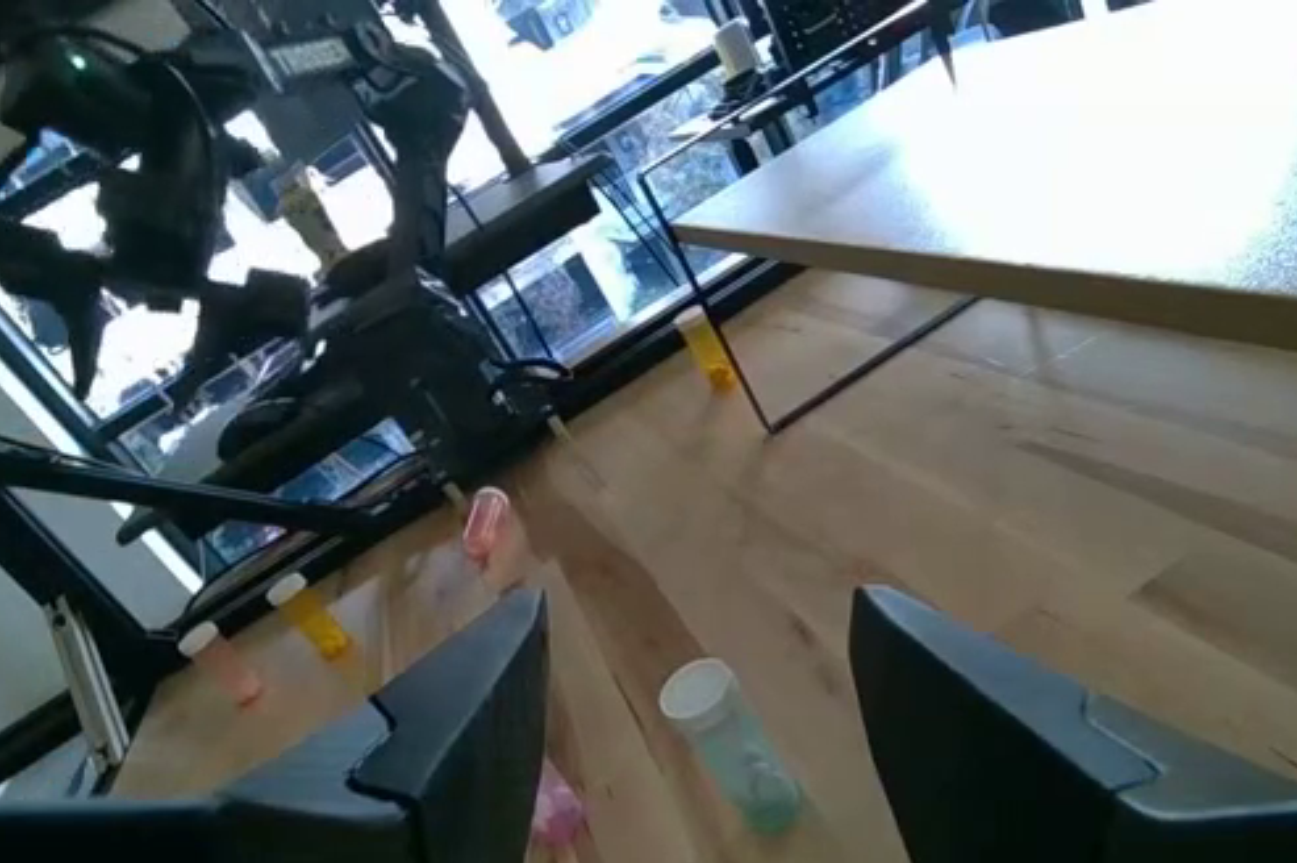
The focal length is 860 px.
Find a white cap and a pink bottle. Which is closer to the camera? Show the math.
White cap: pixel (701, 688), depth ≈ 28.5 cm
Pink bottle: pixel (203, 645), depth ≈ 58.9 cm
Depths: 28.5 < 58.9
Closer: white cap
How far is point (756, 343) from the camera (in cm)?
69.2
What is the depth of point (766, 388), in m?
0.611
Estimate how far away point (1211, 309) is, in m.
0.171
